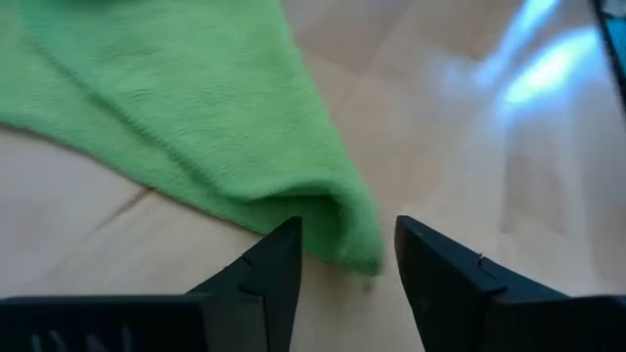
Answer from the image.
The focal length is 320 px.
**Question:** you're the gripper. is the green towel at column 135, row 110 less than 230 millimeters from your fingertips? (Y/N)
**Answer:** Y

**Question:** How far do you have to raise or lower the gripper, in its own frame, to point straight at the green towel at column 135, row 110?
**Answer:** 38 millimeters up

